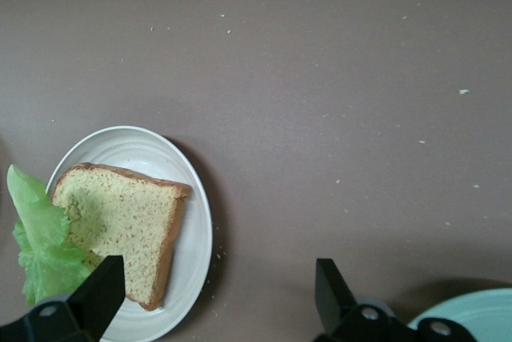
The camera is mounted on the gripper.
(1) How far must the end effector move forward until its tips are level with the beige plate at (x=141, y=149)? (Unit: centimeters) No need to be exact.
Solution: 16 cm
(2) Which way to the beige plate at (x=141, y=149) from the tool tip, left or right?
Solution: left
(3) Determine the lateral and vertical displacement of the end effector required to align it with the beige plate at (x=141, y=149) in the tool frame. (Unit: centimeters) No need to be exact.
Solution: left by 9 cm / up by 4 cm
